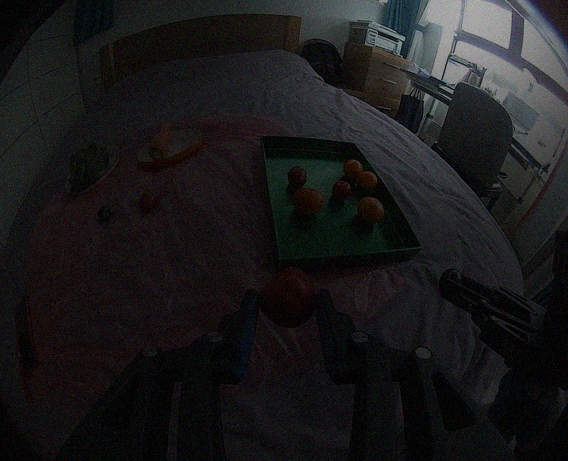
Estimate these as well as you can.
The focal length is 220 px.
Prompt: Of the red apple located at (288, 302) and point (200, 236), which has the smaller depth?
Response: the red apple located at (288, 302)

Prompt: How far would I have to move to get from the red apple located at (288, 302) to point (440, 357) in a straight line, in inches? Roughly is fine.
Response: 10 inches

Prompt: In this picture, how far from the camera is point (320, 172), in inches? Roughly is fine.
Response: 16 inches

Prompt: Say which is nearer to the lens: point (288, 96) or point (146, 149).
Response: point (146, 149)

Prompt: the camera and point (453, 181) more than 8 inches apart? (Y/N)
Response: Y

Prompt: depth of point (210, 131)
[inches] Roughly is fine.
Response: 19 inches

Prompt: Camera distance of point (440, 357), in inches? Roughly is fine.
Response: 8 inches

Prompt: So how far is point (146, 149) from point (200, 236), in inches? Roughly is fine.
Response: 14 inches

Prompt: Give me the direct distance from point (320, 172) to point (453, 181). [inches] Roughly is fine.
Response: 16 inches

